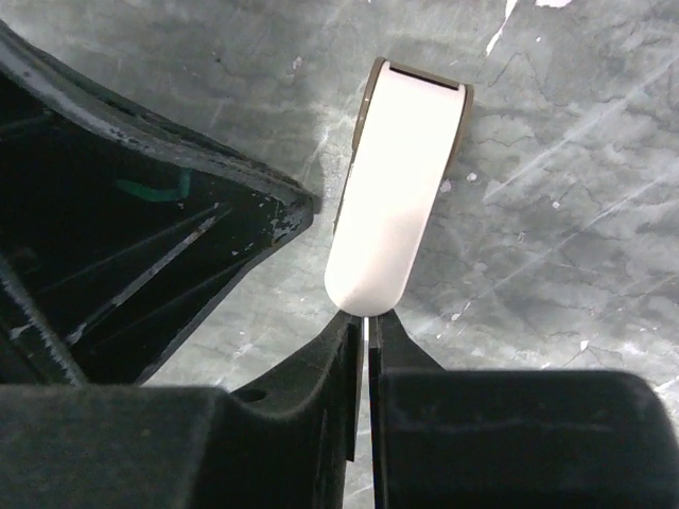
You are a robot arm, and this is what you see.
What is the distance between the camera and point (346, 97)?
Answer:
13.9 centimetres
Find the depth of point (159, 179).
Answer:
10.0 centimetres
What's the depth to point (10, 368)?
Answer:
8.3 centimetres
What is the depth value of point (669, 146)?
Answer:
12.8 centimetres
